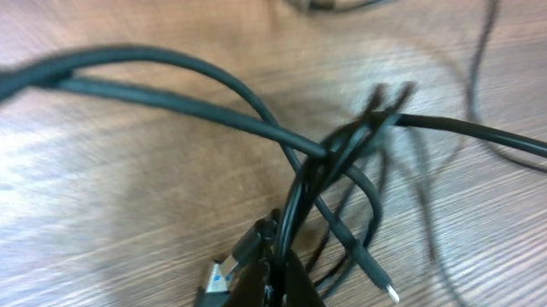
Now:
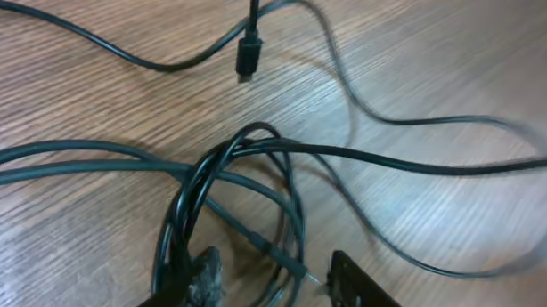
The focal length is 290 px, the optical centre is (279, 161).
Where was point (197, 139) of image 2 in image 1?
[303, 97]
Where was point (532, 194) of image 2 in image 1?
out of view
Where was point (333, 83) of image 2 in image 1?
[459, 88]
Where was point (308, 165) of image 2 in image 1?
[405, 165]
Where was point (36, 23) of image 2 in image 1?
out of view
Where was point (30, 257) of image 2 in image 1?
[114, 156]
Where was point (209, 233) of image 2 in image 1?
[281, 198]
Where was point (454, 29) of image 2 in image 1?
out of view
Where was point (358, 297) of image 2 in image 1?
on the gripper
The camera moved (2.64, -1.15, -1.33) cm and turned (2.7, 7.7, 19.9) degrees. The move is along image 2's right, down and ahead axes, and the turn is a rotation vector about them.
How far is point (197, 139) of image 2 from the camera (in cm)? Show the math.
Same point in image 1: (303, 97)
Lens distortion: small
With the camera's turn undone = (303, 97) rotated by (-2.7, -7.7, -19.9) degrees = (244, 113)
Disparity in x = 244 − 197 = 47 px
Pixels from centre = 244 − 279 = -35 px
Depth = (focal length × move right − pixels from centre × move ahead) ÷ disparity = (290 × 2.64 − (-35) × (-1.33)) ÷ 47 = (765.6 − 46.55) ÷ 47 = 719.05 ÷ 47 = 15.3 cm
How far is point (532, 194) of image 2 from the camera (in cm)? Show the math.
Same point in image 1: out of view, so can't triangulate
Depth by eye ≈ 29.6 cm
